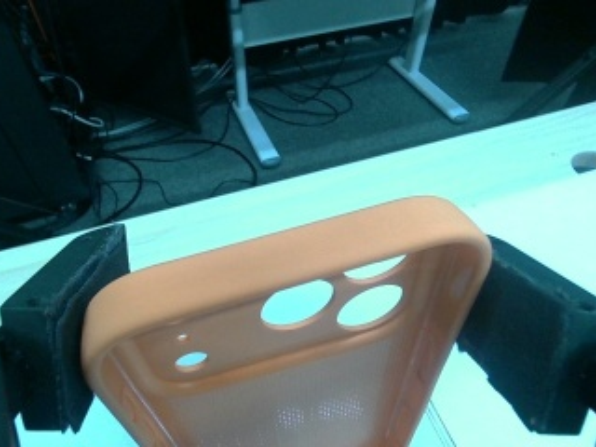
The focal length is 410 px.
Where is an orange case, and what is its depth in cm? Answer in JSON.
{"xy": [310, 382], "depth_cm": 9.7}
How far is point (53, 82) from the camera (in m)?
1.294
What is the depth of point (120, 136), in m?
1.544
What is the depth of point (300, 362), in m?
0.091
